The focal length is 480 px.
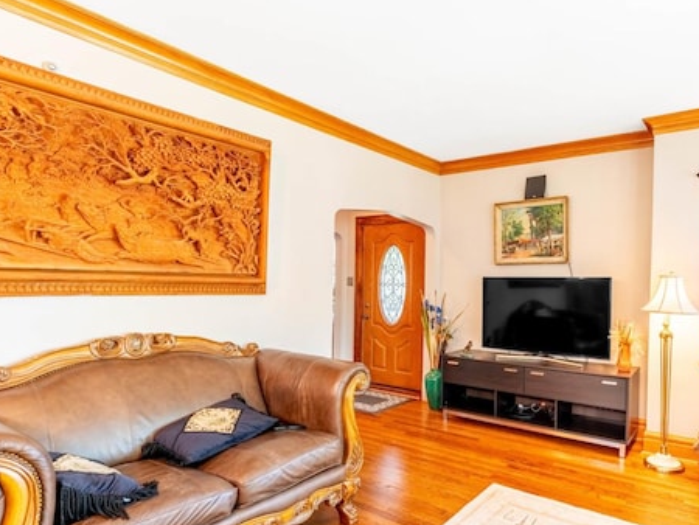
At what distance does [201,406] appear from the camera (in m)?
2.52

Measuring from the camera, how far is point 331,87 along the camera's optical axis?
3.25 metres

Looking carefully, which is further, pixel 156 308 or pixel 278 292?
pixel 278 292

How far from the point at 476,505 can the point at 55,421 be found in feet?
7.18

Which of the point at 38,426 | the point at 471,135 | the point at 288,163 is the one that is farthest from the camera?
the point at 471,135

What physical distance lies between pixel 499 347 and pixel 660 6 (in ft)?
9.50

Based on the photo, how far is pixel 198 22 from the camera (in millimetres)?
2503

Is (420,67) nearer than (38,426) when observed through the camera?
No

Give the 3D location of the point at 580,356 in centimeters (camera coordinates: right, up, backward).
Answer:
(193, -79, -392)

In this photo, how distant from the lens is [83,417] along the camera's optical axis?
2.11 meters

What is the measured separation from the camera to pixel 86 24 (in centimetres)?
245

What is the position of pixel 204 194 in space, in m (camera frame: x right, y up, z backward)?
(-0.86, 0.39, -2.90)

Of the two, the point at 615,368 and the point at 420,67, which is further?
the point at 615,368

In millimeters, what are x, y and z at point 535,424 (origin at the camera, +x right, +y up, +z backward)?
(1561, -1367, -3910)

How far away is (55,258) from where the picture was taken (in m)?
2.30

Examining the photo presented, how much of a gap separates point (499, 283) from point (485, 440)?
1.42 meters

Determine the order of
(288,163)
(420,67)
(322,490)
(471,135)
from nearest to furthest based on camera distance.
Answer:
1. (322,490)
2. (420,67)
3. (288,163)
4. (471,135)

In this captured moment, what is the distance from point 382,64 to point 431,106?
2.49 feet

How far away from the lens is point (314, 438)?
2367 millimetres

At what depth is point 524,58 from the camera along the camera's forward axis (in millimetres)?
2741

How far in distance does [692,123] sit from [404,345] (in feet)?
11.5

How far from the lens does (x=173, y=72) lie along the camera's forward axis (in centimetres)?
284

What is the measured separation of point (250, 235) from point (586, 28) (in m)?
2.19
